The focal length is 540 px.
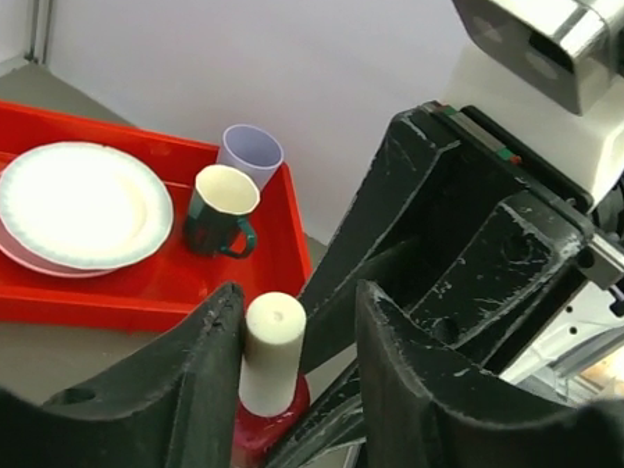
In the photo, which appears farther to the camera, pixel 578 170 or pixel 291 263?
pixel 291 263

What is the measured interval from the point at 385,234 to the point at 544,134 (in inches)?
2.12

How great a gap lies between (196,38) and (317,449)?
73.1 cm

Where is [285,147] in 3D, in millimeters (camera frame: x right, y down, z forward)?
(-42, -134, 843)

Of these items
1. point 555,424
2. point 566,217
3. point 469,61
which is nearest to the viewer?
point 555,424

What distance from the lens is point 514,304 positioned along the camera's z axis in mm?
145

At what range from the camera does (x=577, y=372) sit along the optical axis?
882mm

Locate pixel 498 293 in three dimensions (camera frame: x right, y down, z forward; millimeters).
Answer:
(50, 16, 147)

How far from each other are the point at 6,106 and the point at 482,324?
0.710 meters

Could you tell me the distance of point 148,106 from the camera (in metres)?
0.889

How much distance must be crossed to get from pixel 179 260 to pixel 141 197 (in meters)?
0.098

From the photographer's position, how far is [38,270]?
0.596 metres

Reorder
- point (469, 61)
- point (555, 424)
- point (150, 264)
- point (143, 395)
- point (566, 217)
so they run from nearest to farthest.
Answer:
point (555, 424), point (143, 395), point (566, 217), point (469, 61), point (150, 264)

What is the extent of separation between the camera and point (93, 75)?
35.09 inches

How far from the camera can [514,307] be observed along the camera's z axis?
0.511 feet

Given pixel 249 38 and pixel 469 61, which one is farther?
pixel 249 38

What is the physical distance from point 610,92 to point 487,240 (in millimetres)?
49

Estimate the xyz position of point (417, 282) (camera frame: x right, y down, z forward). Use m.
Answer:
(0.037, 0.017, 0.191)

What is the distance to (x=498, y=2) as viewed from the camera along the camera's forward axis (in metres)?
0.121

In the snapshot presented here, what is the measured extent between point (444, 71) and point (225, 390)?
654 mm

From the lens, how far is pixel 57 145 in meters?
0.698

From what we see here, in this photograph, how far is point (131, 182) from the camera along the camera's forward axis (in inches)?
28.49

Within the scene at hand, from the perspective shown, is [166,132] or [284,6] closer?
[284,6]
